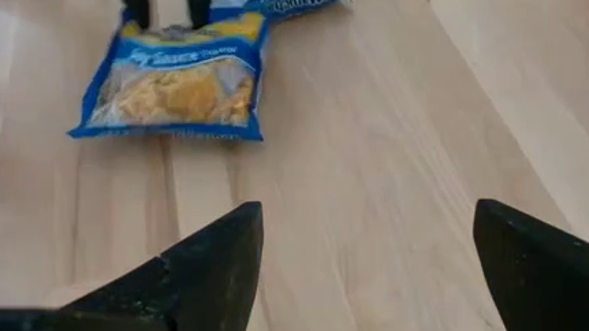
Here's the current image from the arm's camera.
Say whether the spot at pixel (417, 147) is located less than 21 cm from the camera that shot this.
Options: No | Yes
No
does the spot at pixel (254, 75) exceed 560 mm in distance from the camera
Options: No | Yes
No
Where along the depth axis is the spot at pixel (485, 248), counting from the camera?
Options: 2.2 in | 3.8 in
3.8 in
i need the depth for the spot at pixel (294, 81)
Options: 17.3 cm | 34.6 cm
34.6 cm
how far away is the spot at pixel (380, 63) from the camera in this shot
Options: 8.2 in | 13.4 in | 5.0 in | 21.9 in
13.4 in
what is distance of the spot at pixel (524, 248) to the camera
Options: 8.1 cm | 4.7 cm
8.1 cm
